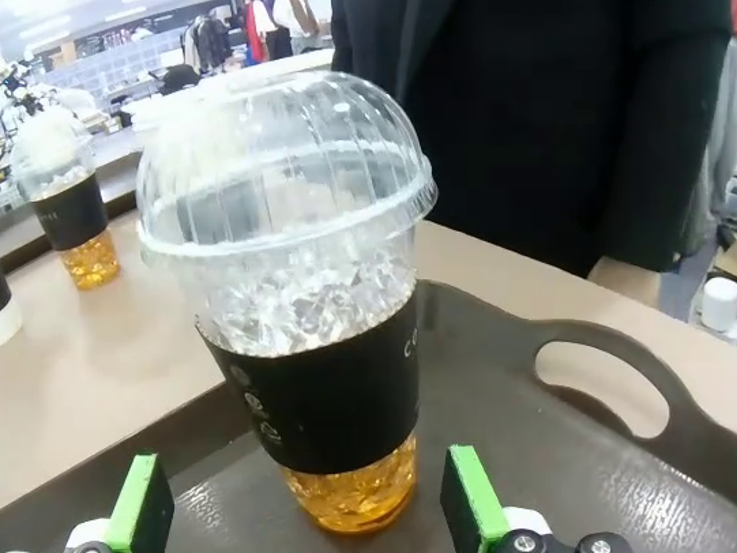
Question: What depth does the camera see the surface at (571, 187) at?
Answer: Measured from the camera, the surface at (571, 187) is 45.0 centimetres away.

Question: Depth of the surface at (462, 548) from the viewer?
Answer: Along the camera's viewing axis, the surface at (462, 548) is 10.3 centimetres out.

Question: Does the surface at (515, 480) fall at a range of less than 10 centimetres from the camera? (Y/N)
Answer: N.

